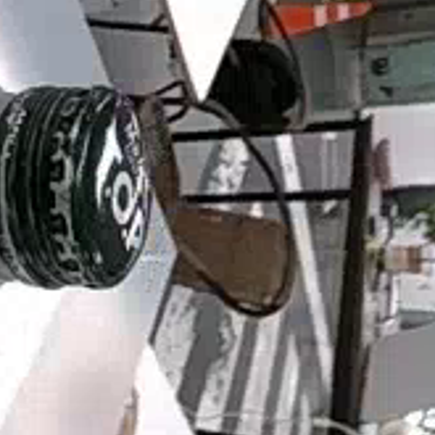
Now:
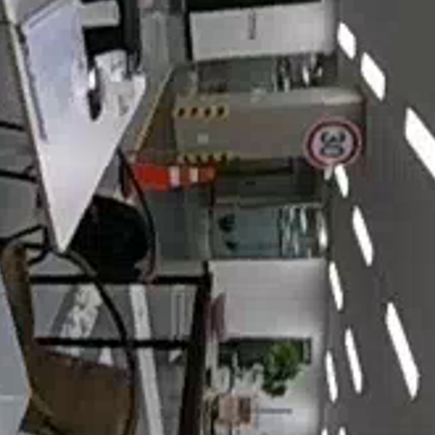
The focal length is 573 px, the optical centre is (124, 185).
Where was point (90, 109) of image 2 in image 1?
out of view
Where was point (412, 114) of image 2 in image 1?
out of view
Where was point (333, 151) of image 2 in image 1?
out of view
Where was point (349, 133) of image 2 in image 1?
out of view
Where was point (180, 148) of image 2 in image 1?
out of view
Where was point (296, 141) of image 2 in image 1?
out of view
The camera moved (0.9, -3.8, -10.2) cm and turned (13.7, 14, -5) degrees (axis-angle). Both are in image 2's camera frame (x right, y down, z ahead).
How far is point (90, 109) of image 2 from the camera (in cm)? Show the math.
In image 1: out of view, so can't triangulate
Depth by eye ≈ 148.6 cm
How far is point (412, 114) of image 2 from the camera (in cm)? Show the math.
In image 1: out of view, so can't triangulate
Depth by eye ≈ 570.9 cm
